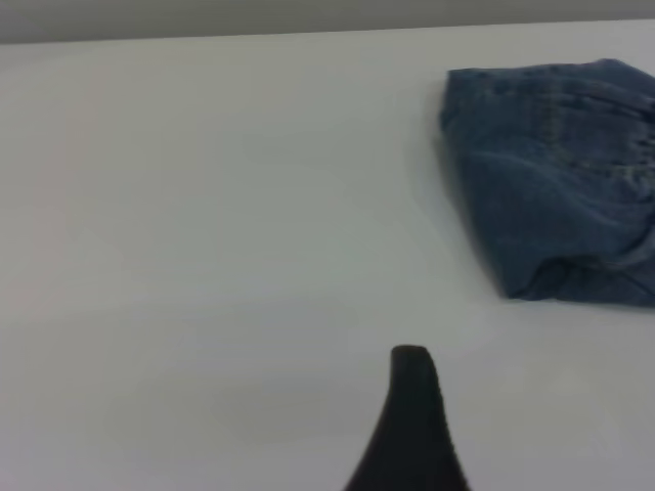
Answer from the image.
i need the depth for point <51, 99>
Estimated at 62.7 centimeters.

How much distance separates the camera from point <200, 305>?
Estimated at 49.1 centimeters.

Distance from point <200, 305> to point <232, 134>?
About 19.5 centimeters, straight-line.

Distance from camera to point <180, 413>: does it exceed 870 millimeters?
No.

